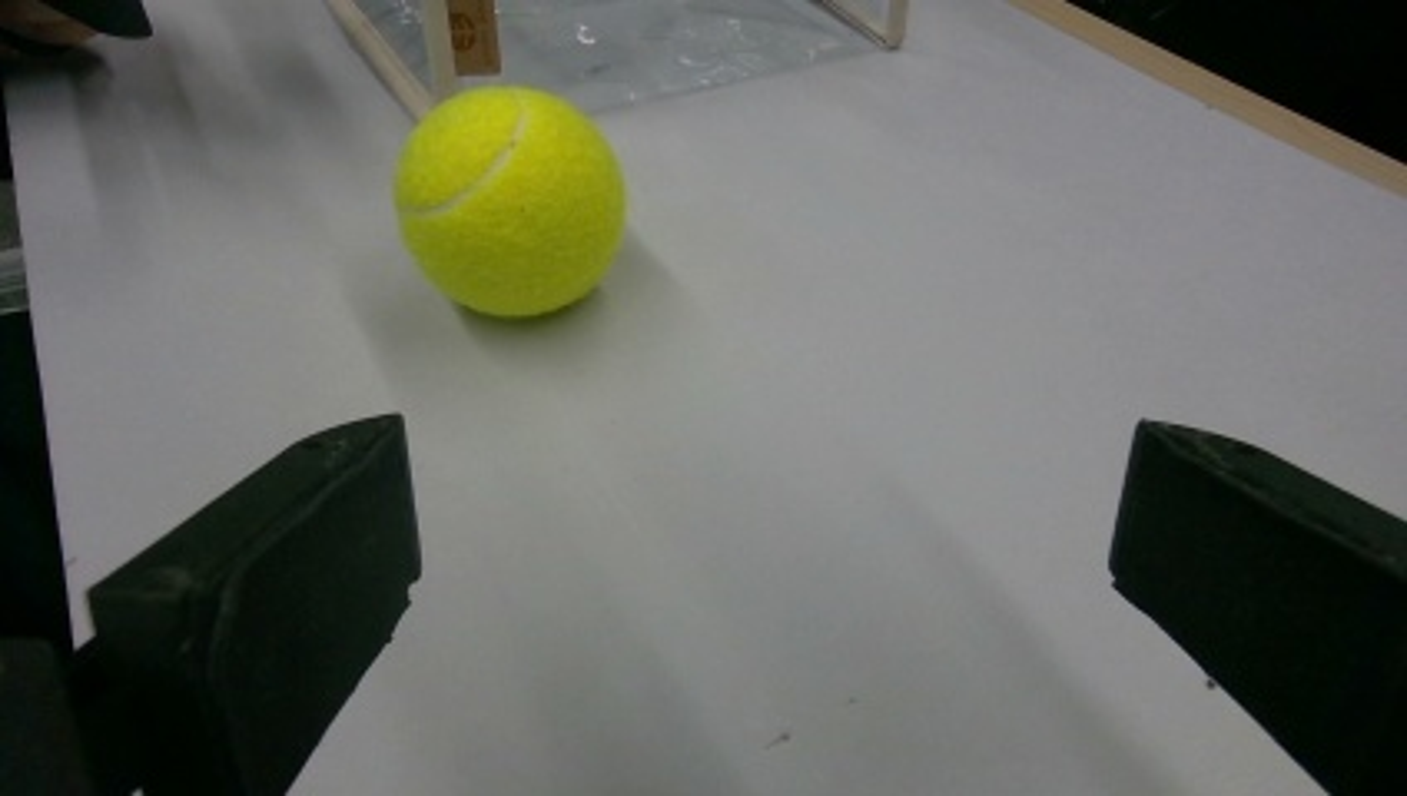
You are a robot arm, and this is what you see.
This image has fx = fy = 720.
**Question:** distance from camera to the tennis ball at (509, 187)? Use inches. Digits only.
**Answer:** 7.3

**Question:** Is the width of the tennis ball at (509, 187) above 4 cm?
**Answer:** Yes

